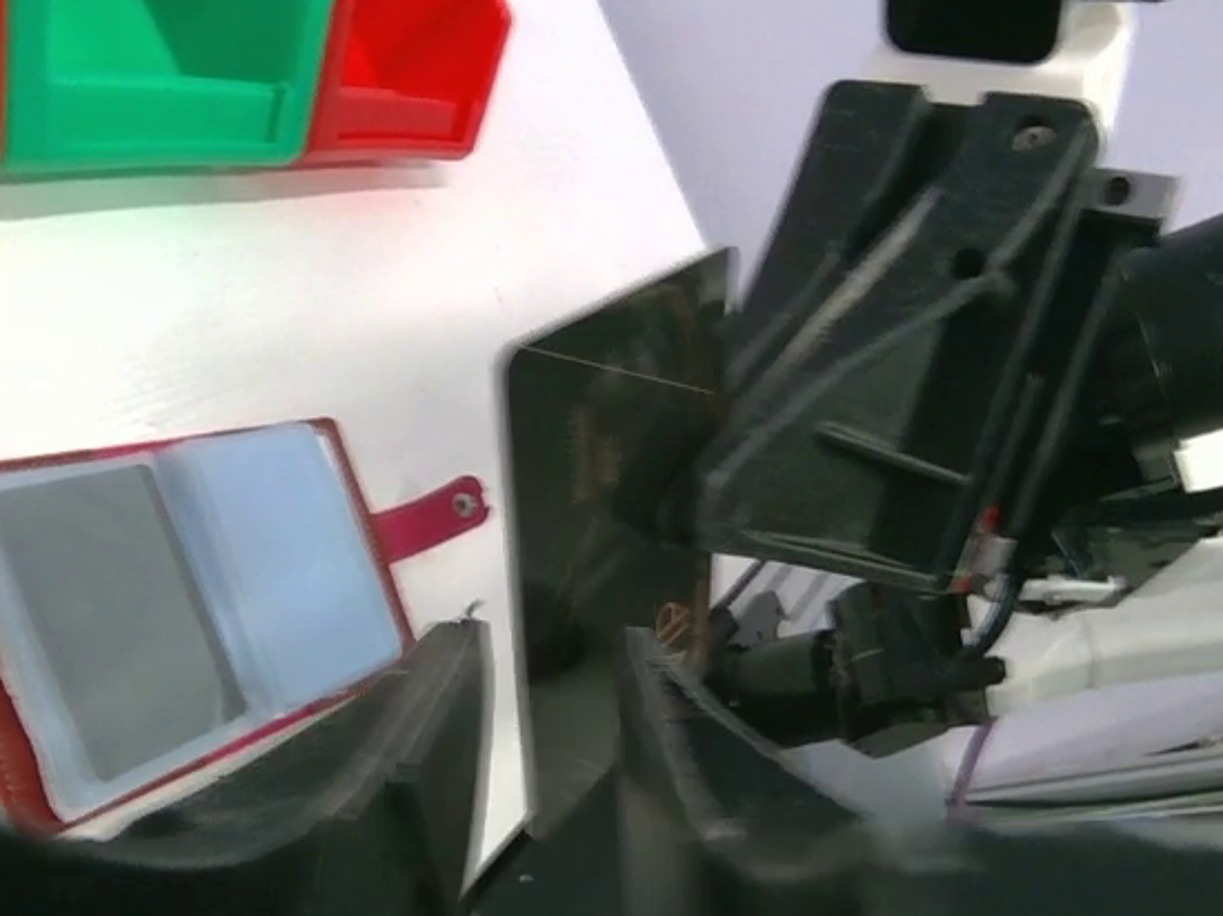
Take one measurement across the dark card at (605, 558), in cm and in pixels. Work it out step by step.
Physical span ≈ 7.6 cm
Edge pixels: (596, 779), (617, 299)
Span in the image = √((617 − 596)² + (779 − 299)²) = 480 px
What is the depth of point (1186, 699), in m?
0.70
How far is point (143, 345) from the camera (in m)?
0.32
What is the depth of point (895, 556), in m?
0.20
